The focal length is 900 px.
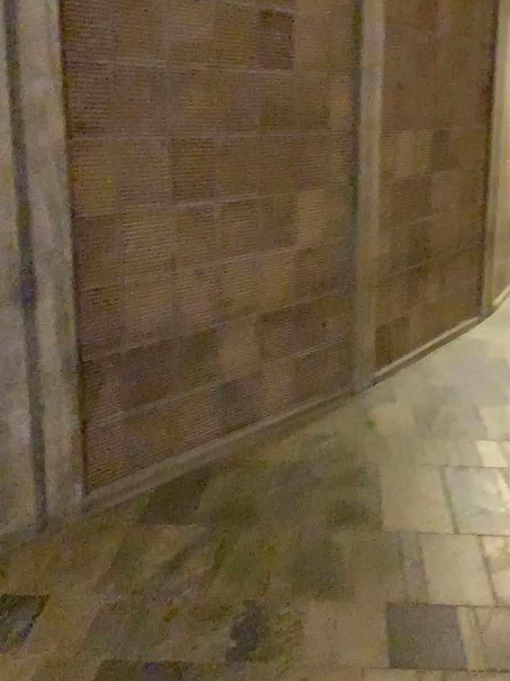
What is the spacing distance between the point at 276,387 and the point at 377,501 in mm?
903

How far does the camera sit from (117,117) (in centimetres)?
311

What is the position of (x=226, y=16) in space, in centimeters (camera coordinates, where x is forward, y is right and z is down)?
(344, -11, -125)

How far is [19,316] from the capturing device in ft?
9.67

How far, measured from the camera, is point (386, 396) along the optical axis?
14.7 ft

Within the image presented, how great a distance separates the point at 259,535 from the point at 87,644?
78cm

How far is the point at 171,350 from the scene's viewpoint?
3508mm

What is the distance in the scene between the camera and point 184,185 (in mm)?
3411

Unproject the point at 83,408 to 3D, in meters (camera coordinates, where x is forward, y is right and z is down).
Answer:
(3.22, -0.60, 0.24)

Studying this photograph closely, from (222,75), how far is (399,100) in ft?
4.66

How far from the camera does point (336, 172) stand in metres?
4.19

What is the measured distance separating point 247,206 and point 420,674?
6.69 feet

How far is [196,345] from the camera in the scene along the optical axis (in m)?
3.62

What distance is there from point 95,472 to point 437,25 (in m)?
3.01

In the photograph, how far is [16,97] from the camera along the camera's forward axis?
279 cm

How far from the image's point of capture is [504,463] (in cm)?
366

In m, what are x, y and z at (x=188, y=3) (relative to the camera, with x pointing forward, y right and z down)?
(3.27, -0.25, -1.24)

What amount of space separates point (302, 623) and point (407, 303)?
8.75 ft
